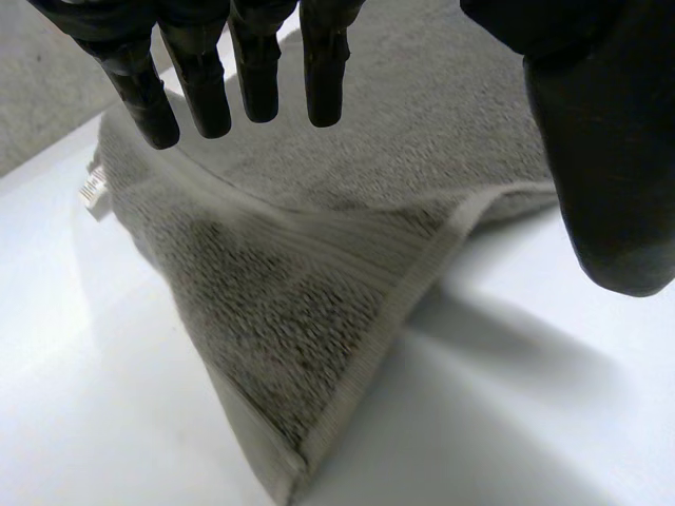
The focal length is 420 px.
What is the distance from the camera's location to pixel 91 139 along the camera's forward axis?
0.564m

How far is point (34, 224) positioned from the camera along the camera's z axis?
16.51 inches

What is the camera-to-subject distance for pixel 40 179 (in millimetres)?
523

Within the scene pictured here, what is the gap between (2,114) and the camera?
0.599 meters

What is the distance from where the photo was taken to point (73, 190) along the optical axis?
0.440m

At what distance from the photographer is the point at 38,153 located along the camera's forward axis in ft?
2.097

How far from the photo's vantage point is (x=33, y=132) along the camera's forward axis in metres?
0.626

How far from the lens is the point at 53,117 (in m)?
0.633

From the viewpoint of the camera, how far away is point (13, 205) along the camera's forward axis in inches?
19.49
